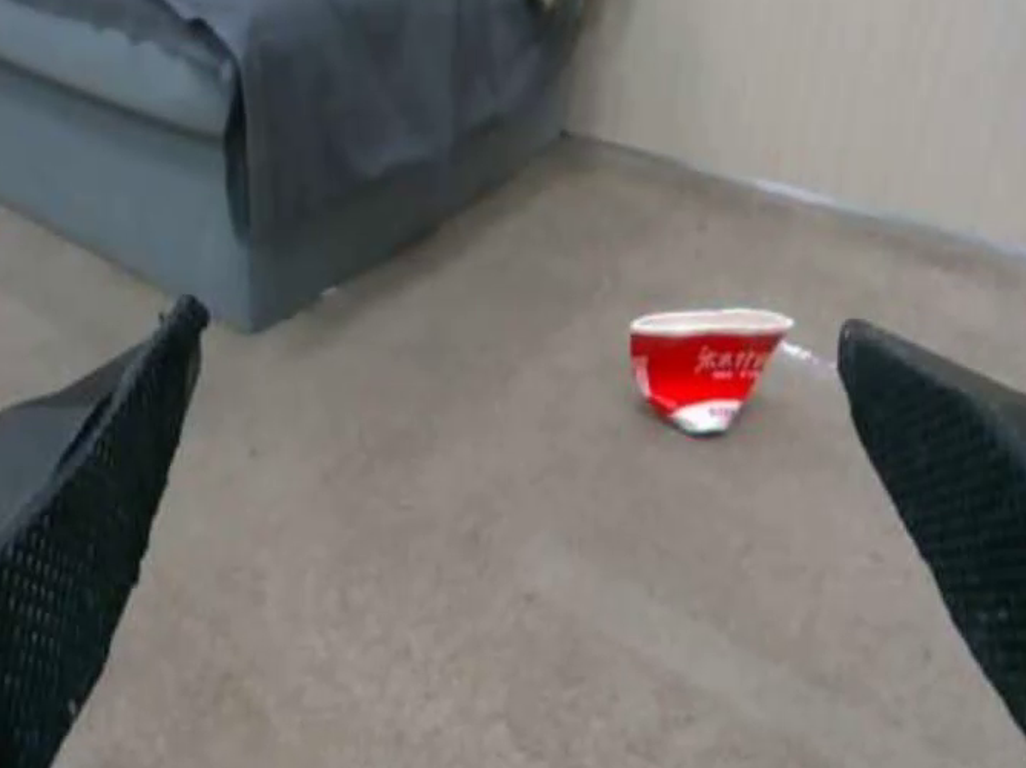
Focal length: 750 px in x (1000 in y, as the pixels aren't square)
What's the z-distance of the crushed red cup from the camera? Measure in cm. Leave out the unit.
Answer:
72.0
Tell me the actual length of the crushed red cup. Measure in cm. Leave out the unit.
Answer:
13.1
